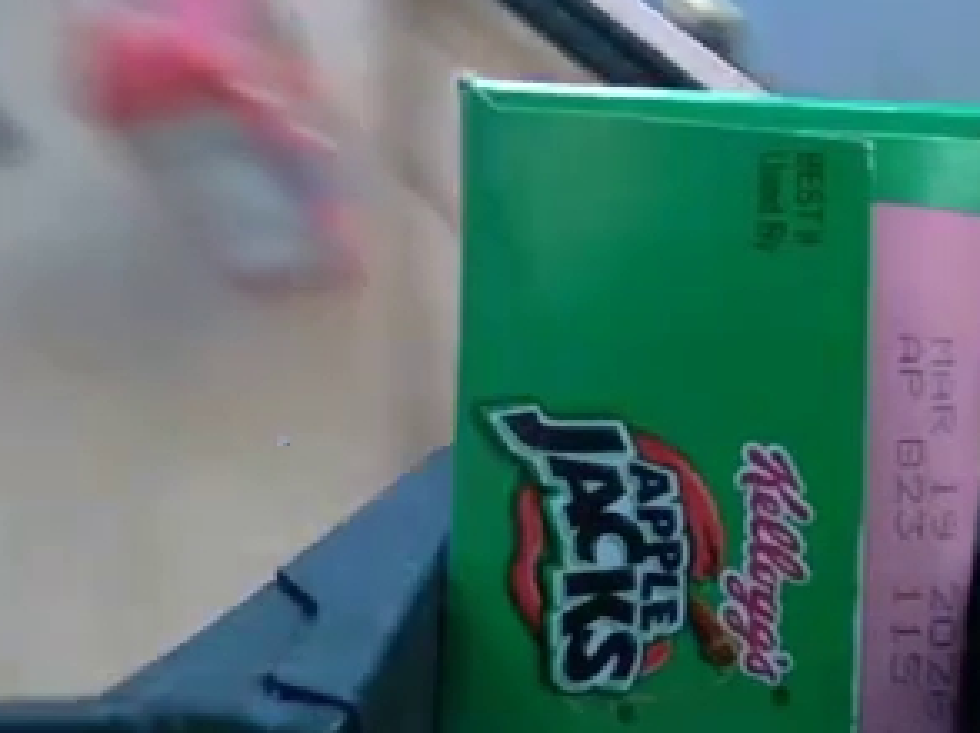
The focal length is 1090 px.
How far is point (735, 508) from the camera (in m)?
0.079
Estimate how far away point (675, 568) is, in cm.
7.9
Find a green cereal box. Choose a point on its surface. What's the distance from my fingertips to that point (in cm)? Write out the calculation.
Where the fingertips would meet: pixel (681, 485), depth ≈ 10.9 cm
Green cereal box: pixel (658, 434), depth ≈ 7.9 cm
Forward = object depth - fingertip depth = 7.9 - 10.9 = -3.0 cm
Right of the fingertips ≈ -0.5 cm
Down from the fingertips ≈ -0.9 cm
Distance = sqrt(forward^2 + right^2 + down^2) = sqrt((-3.0)^2 + (-0.5)^2 + (-0.9)^2) = 3.2 cm
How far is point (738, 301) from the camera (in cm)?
7.9
